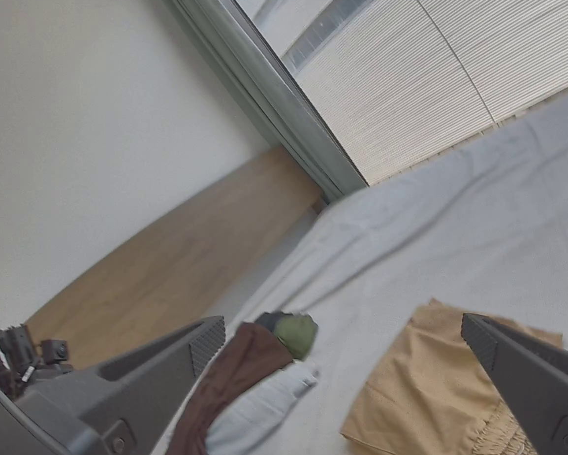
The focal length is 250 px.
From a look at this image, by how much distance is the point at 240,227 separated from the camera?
1185 mm

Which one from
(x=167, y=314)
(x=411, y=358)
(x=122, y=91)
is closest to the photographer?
(x=411, y=358)

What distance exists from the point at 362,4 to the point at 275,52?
60.1cm

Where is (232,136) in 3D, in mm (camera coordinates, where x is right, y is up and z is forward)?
(-303, 495, 1385)

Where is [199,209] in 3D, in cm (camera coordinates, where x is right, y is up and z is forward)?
(-36.7, 7.1, 111.3)

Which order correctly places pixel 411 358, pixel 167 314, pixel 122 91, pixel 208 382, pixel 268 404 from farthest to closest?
pixel 122 91
pixel 167 314
pixel 208 382
pixel 268 404
pixel 411 358

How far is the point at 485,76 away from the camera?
0.70 metres

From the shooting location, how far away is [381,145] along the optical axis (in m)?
1.19

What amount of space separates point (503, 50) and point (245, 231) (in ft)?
4.43

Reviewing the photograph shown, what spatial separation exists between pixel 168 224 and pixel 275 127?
757 mm

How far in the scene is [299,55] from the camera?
3.949ft

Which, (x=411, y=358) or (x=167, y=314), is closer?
(x=411, y=358)

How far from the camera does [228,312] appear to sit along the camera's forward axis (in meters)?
1.07

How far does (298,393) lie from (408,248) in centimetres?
39.6

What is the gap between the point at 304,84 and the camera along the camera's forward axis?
4.236 ft

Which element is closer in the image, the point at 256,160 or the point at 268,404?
the point at 268,404

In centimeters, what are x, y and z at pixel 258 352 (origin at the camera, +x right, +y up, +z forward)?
(-6.7, -29.4, 59.0)

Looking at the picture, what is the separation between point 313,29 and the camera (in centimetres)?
106.0

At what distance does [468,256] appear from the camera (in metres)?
0.40

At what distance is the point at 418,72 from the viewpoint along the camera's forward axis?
2.858ft

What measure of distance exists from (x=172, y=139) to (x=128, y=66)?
49.9 centimetres

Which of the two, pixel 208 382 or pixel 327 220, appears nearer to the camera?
pixel 208 382

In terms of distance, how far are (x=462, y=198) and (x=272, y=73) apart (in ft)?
3.66
